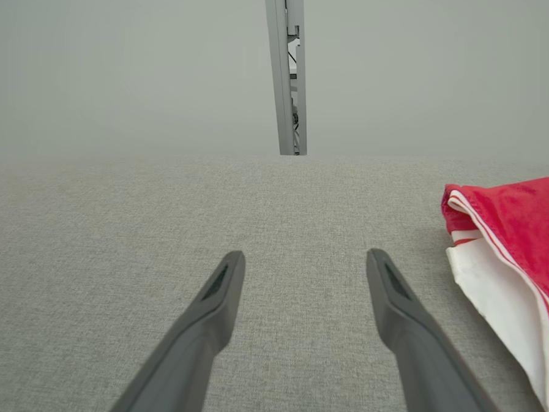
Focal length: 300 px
Guess how far the surface at <327, 199> is from the lens.
A: 43.8 cm B: 30.4 cm
Answer:
B: 30.4 cm
The surface at <321, 34> from the surface at <327, 199>, distance?
A: 82.7 cm B: 44.5 cm C: 153.7 cm
Answer:
B: 44.5 cm
Give the 3D distance separating the surface at <429, 166> and the surface at <415, 71>.
A: 17.0 cm B: 33.1 cm
Answer:
B: 33.1 cm
Tell me the distance from the viewpoint to the surface at <415, 71>.
A: 27.8 cm B: 60.3 cm C: 130.9 cm
Answer:
B: 60.3 cm
What's the distance from my viewpoint to the surface at <321, 34>?
A: 7.7 cm B: 60.6 cm C: 30.4 cm D: 15.3 cm
Answer:
B: 60.6 cm
How far would I have to move to get from the surface at <277, 364> to the surface at <545, 319> in a straight line?
A: 6.7 cm B: 14.1 cm C: 29.7 cm
Answer:
B: 14.1 cm
